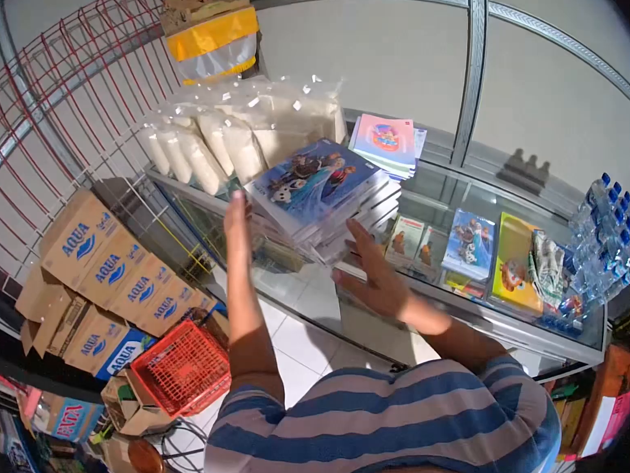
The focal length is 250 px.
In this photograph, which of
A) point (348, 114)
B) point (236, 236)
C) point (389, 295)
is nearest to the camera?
point (389, 295)

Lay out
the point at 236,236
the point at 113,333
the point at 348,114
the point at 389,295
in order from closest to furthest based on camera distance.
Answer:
the point at 389,295 → the point at 236,236 → the point at 113,333 → the point at 348,114

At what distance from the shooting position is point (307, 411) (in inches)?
10.12

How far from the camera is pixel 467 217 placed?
27.22 inches

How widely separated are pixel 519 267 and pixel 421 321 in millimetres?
467

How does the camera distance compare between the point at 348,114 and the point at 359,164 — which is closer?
the point at 359,164

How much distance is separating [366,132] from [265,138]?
0.28 metres

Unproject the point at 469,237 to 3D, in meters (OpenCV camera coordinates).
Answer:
(0.463, 0.009, 0.648)

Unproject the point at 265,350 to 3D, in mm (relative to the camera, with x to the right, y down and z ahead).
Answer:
(-92, 221, 443)

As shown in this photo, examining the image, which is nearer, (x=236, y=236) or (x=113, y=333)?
(x=236, y=236)

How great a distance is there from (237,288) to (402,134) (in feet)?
1.86

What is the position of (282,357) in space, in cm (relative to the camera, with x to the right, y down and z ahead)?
(-18.1, 73.2, 138.2)

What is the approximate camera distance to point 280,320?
158.8 centimetres

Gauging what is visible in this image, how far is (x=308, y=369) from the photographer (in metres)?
1.34

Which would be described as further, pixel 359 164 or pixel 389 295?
pixel 359 164

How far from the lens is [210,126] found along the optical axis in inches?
23.90

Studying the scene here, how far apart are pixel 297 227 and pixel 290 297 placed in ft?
3.93

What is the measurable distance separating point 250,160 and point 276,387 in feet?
1.67

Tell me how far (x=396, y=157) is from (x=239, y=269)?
0.44m

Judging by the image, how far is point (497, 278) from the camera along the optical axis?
1.740ft

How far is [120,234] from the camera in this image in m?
0.79

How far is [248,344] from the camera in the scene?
0.42 m

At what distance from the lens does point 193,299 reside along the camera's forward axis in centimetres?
128.7
